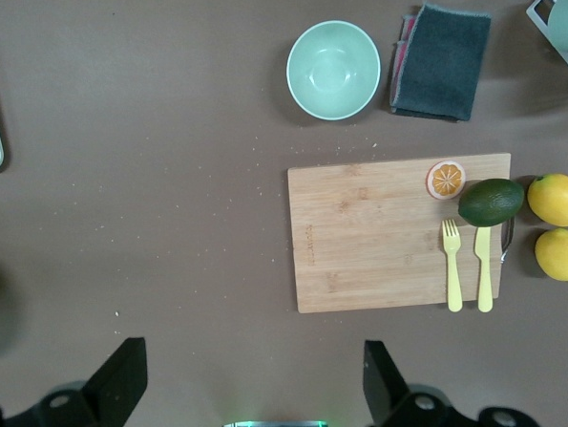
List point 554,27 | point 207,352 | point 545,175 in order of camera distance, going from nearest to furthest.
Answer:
point 554,27 < point 545,175 < point 207,352

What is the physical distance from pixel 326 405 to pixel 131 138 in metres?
0.56

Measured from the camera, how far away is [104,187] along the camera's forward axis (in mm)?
566

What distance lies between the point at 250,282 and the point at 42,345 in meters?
0.39

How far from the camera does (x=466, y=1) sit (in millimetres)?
497

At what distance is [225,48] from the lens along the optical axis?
514 mm

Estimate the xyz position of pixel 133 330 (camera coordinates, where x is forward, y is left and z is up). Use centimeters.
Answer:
(63.1, 26.0, -20.2)

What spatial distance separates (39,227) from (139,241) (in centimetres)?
16.1

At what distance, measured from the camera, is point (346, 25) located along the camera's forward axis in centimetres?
46.1

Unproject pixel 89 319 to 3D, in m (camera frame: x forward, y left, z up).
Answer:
(0.626, 0.333, -0.181)

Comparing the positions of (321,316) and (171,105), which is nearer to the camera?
(171,105)

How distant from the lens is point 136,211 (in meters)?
0.58

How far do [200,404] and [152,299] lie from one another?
0.22 m

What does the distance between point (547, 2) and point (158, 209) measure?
2.031ft

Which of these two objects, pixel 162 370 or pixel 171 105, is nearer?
pixel 171 105

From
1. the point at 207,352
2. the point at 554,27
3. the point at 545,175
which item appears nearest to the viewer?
the point at 554,27

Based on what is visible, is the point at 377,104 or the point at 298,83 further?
the point at 377,104

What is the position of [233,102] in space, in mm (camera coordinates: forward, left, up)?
(533, 73, 160)

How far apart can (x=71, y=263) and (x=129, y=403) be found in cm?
55.0

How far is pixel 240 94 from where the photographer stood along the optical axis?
1.740ft

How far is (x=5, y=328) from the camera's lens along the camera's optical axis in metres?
0.63

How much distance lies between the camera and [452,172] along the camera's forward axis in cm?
54.0

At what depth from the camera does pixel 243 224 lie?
58.0 centimetres
